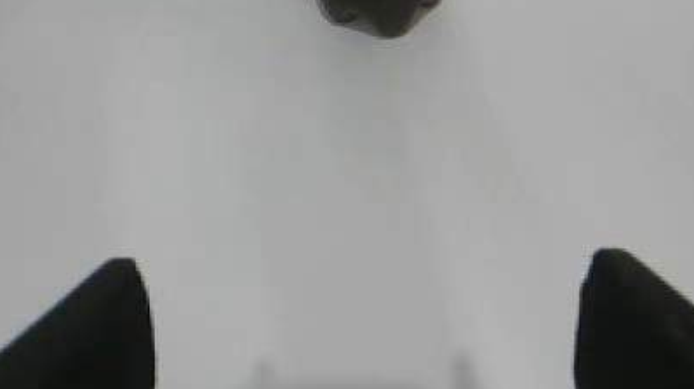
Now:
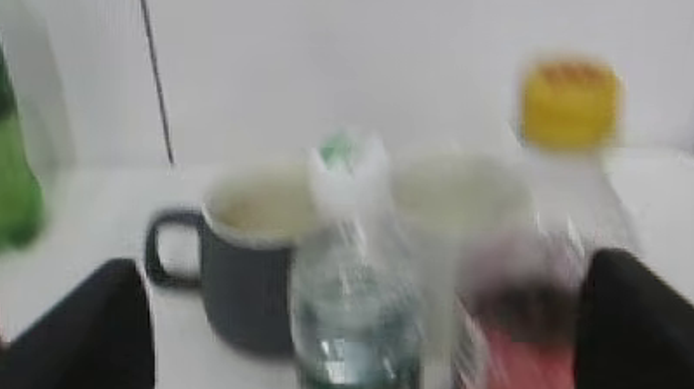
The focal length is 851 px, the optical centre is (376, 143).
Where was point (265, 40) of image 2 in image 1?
out of view
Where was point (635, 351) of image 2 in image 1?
on the gripper
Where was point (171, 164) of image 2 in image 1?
out of view
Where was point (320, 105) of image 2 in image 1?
out of view
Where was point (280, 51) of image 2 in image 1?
out of view
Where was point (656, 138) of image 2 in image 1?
out of view
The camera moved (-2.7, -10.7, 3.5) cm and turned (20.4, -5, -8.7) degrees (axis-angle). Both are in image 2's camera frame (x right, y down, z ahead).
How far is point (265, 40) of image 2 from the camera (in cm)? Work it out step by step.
In image 1: out of view, so can't triangulate
Estimated depth ≈ 63.2 cm
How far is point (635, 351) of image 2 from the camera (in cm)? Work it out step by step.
In image 1: it moves with the camera, so can't triangulate
Estimated depth ≈ 9.8 cm
